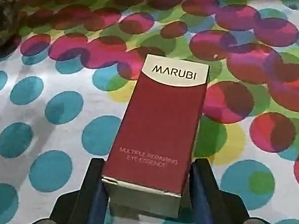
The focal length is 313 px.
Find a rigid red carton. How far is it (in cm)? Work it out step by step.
Location: (160, 128)
Edges: (118, 130), (194, 142)
Apparent span = √((194 − 118)² + (142 − 130)²) = 77 px
Real span ≈ 2.7 cm
Depth = focal length × real span ÷ apparent span = 313 × 2.7 ÷ 77 = 11.0 cm
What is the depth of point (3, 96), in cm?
19.7
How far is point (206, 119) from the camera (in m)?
0.159
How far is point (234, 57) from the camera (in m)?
0.184
